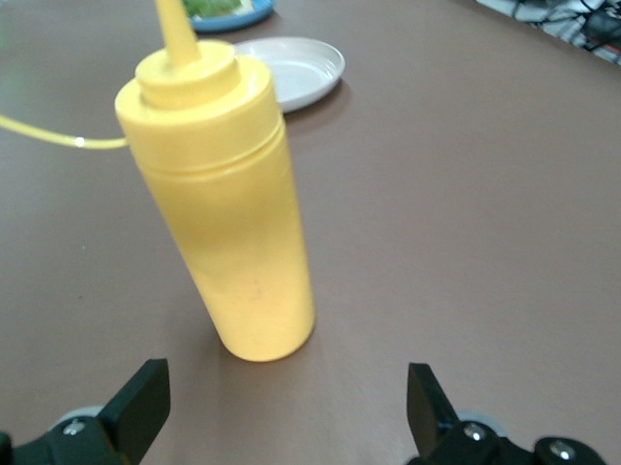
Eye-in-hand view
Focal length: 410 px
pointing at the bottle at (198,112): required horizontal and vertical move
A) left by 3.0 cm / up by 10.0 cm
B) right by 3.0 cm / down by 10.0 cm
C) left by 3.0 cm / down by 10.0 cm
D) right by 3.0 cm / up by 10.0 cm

A)

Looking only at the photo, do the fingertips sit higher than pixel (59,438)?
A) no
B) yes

B)

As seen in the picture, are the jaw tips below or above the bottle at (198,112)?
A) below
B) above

A)

